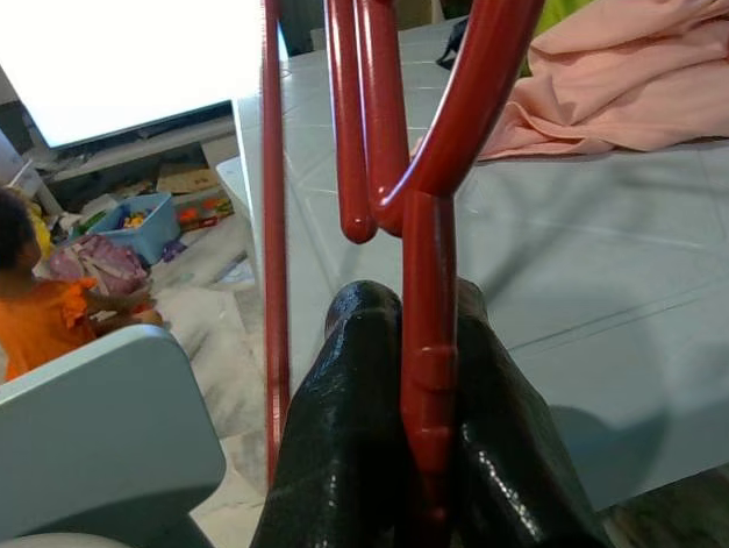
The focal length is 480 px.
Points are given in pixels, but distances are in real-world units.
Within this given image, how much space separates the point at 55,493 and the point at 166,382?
0.11m

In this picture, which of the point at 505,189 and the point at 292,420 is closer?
the point at 292,420

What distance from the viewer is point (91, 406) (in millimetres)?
365

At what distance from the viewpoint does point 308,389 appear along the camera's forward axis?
64 millimetres

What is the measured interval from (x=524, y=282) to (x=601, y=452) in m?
0.07

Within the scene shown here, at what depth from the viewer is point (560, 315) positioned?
0.16m

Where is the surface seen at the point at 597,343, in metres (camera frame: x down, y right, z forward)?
(0.022, 0.072, 0.145)

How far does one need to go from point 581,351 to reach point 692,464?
0.140ft

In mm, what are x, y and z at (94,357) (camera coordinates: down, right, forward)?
(63, -204, 360)

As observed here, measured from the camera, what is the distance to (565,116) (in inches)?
10.74

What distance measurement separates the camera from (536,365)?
14.3cm

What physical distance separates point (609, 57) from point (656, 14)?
3.0cm

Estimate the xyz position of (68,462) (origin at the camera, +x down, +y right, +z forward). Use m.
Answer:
(0.144, -0.226, 0.363)

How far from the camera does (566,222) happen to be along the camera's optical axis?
0.20 metres

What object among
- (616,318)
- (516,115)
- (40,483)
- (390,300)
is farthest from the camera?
(40,483)

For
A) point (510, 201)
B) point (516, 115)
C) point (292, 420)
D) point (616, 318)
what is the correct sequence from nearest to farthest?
1. point (292, 420)
2. point (616, 318)
3. point (510, 201)
4. point (516, 115)

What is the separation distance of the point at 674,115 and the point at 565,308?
6.31 inches

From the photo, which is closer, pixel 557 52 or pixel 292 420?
pixel 292 420

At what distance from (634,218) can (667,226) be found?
0.043ft

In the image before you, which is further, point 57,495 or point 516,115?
point 57,495

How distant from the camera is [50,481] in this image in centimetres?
35.9

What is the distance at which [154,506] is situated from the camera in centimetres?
41.4

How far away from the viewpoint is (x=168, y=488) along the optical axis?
0.42 metres
